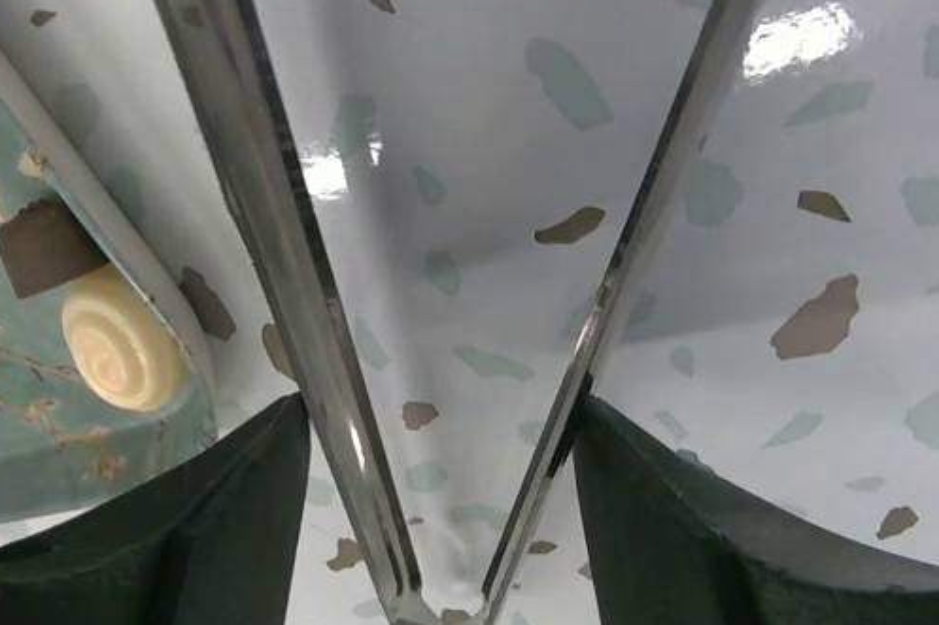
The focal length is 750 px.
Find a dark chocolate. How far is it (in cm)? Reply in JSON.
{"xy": [40, 246], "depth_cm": 14.0}
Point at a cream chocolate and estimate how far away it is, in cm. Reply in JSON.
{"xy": [121, 338], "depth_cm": 16.0}
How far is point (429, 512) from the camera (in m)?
0.207
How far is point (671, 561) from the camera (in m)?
0.086
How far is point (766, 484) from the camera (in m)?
0.178
